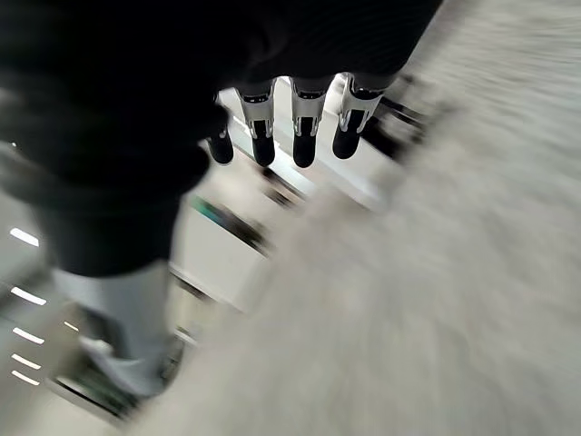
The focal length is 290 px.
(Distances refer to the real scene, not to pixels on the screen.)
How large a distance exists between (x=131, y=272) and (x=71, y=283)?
0.016 meters

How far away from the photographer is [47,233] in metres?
0.071

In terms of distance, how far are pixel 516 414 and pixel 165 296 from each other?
299 mm

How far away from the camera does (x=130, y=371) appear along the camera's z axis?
0.360ft

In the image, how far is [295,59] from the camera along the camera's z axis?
5.6 cm

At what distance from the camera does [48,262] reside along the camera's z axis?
8.1 cm

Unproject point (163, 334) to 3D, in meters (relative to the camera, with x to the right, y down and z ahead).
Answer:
(-0.043, 0.040, 0.111)

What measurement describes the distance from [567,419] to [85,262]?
0.329 m

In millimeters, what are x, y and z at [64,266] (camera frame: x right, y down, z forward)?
(-59, 10, 81)

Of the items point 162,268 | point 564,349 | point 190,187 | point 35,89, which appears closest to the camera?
point 35,89

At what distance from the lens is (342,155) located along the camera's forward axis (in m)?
0.139

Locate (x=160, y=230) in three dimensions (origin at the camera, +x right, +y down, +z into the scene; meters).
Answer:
(-0.031, 0.000, 0.077)

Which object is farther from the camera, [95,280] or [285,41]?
[95,280]

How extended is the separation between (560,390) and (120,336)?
32.0 cm

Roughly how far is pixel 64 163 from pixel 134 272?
1.76 inches

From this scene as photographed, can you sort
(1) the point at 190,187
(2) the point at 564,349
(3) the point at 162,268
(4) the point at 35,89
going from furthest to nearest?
(2) the point at 564,349, (3) the point at 162,268, (1) the point at 190,187, (4) the point at 35,89

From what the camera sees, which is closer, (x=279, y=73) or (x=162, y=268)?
(x=279, y=73)

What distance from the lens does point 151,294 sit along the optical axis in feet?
0.318

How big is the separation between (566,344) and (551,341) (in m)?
0.010

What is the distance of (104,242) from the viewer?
86 mm

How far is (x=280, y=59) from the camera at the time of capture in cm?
5.5

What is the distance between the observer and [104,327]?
0.315ft
